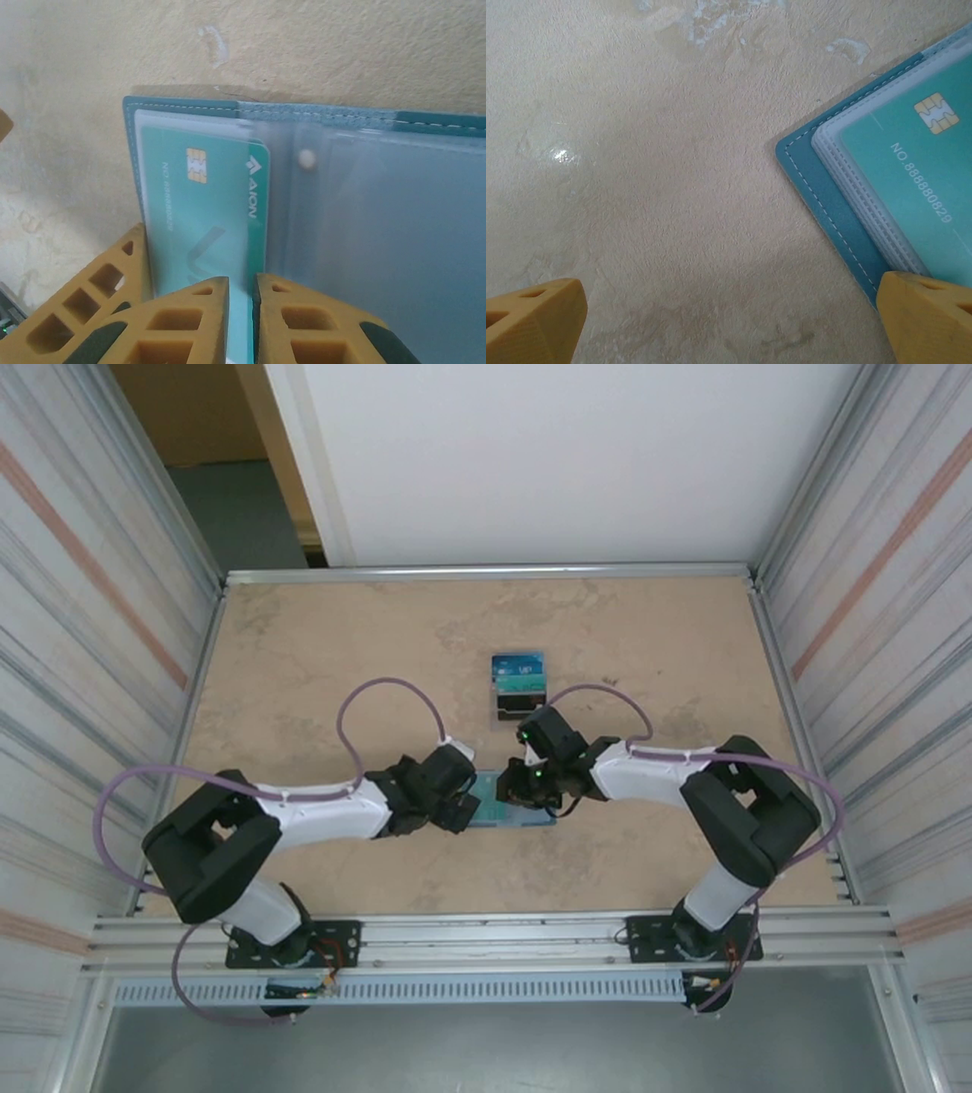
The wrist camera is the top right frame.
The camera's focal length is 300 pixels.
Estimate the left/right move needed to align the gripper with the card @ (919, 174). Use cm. Right: 6.0 cm.
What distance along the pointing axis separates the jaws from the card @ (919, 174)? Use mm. 14 mm.
